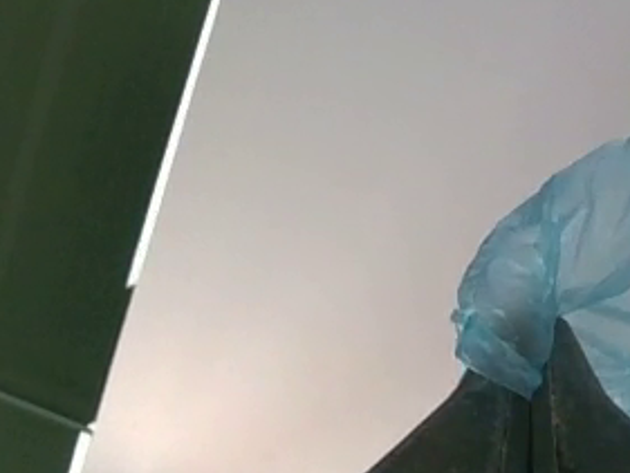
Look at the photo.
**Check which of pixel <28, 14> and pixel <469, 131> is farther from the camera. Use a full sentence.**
Of pixel <28, 14> and pixel <469, 131>, the one sitting further away is pixel <28, 14>.

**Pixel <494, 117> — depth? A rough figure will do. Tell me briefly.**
The scene depth at pixel <494, 117> is 84 centimeters.

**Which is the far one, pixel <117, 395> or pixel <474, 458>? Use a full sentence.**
As for pixel <117, 395> and pixel <474, 458>, the farther away is pixel <117, 395>.

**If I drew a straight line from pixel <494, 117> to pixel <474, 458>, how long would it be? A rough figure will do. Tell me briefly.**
As the crow flies, pixel <494, 117> to pixel <474, 458> is 78 centimeters.

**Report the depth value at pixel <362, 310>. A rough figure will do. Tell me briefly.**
From the lens, pixel <362, 310> is about 92 centimeters away.

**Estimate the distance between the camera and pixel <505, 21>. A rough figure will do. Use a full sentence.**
Relative to the camera, pixel <505, 21> sits at a depth of 83 centimeters.

